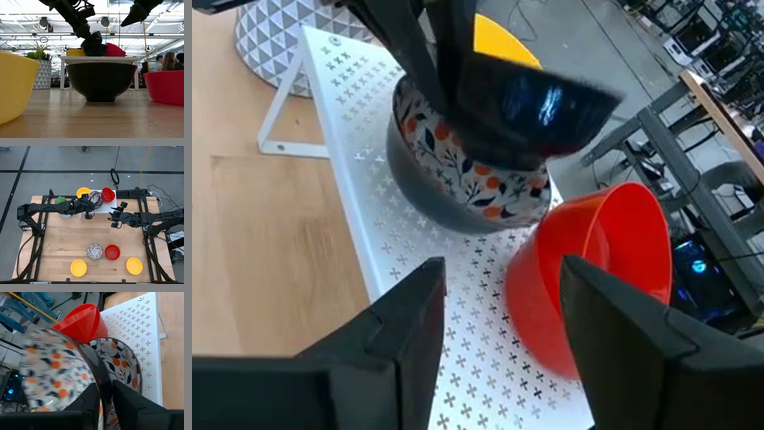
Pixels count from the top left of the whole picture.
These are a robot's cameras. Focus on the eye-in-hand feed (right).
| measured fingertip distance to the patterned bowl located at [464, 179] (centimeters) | 10.7 |
